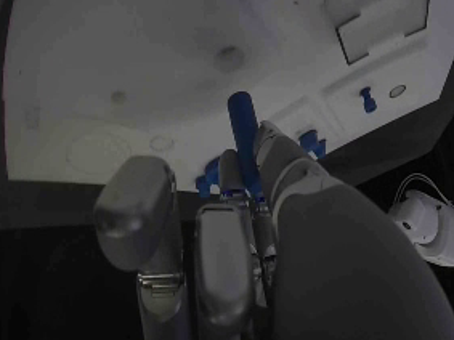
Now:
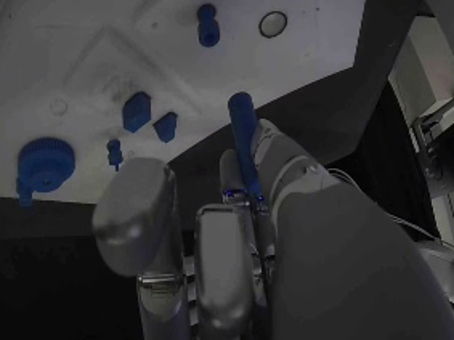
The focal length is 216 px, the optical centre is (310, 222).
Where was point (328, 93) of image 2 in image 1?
[419, 118]
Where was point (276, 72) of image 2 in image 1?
[391, 112]
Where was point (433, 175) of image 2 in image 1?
out of view
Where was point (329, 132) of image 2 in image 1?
[416, 141]
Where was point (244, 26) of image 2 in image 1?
[382, 95]
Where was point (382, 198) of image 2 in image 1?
out of view
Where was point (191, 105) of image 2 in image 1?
[335, 135]
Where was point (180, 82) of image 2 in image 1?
[335, 123]
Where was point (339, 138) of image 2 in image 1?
[422, 144]
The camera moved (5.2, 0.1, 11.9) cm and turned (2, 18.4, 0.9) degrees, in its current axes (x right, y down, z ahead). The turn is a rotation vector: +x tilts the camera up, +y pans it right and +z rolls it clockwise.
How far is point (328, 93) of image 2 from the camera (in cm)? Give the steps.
Same point in image 1: (419, 118)
Lens distortion: too large to triangulate
Estimated depth ≈ 28.0 cm
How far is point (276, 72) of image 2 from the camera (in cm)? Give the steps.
Same point in image 1: (391, 112)
Lens distortion: too large to triangulate
Estimated depth ≈ 19.6 cm
